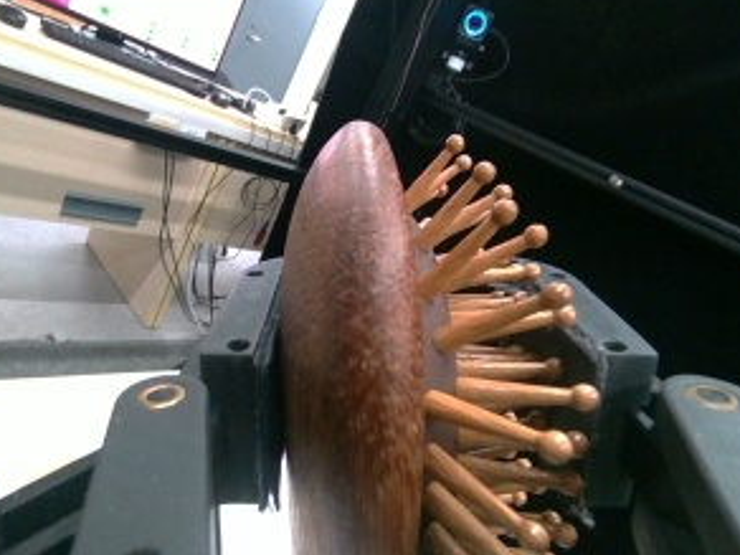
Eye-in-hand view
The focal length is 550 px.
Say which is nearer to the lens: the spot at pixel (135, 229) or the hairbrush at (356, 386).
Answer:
The hairbrush at (356, 386) is nearer the lens.
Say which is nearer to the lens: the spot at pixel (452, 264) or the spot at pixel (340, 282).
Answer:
The spot at pixel (340, 282) is nearer the lens.
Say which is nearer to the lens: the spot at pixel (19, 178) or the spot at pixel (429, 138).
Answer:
The spot at pixel (19, 178) is nearer the lens.
